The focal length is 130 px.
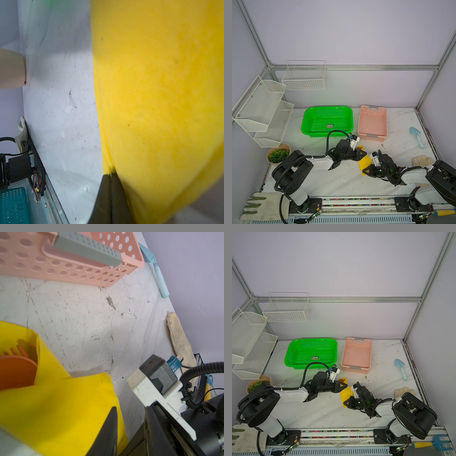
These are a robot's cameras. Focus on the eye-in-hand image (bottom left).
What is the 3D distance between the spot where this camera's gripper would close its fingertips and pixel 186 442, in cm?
8.8

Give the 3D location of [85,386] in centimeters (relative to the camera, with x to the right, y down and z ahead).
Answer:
(-3.0, 4.7, 15.7)

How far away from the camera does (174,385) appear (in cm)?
12.7

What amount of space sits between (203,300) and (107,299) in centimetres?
45.0

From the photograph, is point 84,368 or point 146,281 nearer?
point 84,368

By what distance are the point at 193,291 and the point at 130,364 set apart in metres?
0.453

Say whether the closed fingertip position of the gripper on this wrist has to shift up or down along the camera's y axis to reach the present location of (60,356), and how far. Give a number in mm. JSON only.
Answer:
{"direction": "up", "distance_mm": 36}

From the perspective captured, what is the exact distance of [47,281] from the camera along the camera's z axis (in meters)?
0.181

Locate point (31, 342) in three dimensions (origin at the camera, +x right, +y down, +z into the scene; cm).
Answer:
(-8.3, -0.1, 15.0)

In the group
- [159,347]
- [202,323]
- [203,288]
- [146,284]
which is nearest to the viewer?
[159,347]

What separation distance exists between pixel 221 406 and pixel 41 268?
0.260 meters

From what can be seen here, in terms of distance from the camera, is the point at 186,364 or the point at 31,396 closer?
the point at 31,396

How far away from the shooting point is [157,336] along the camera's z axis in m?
0.335

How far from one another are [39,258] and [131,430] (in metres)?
0.239

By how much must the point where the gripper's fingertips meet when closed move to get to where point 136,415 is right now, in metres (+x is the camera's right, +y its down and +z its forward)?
(0.029, 0.065, 0.120)

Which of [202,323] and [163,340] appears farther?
[202,323]

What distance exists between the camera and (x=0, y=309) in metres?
0.144

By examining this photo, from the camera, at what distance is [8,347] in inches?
5.44

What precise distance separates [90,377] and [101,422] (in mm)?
52

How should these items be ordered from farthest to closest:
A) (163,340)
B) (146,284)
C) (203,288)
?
(203,288) > (146,284) > (163,340)

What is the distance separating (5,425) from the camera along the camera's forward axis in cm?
11.6

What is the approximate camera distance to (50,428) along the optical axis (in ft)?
0.419

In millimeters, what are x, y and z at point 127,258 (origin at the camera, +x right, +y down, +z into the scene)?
(21, -107, 166)

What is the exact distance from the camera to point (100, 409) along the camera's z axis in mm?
158

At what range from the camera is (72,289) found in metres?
0.203

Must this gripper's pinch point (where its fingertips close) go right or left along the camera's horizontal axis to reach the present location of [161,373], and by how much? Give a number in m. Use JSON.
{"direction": "right", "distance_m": 0.036}

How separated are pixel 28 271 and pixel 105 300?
118 millimetres
